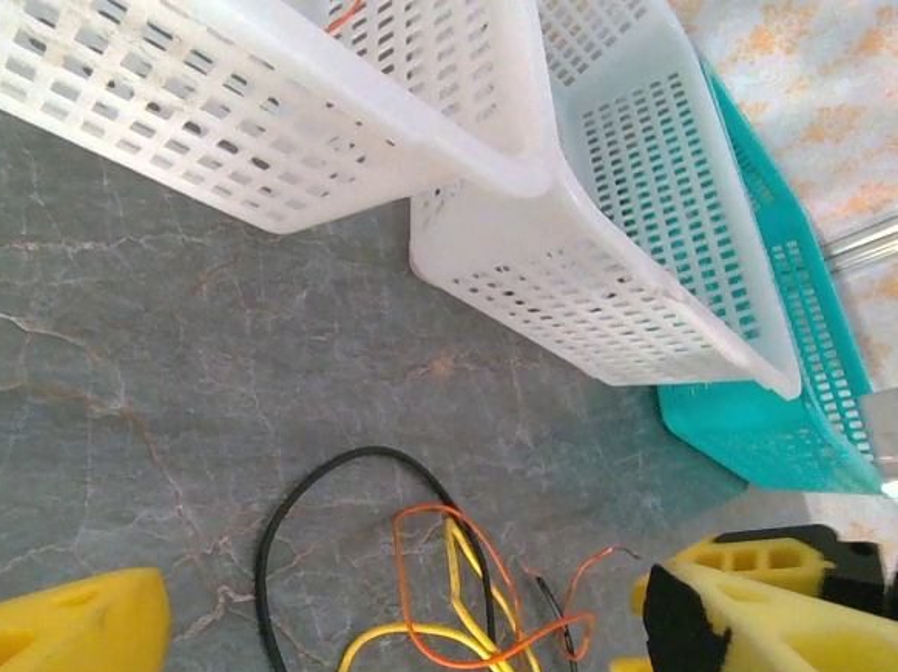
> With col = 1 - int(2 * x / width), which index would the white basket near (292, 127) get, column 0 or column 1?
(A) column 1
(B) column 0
(A)
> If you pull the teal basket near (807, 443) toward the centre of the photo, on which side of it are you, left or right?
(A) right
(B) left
(B)
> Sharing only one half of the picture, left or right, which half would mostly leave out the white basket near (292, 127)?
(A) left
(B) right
(B)
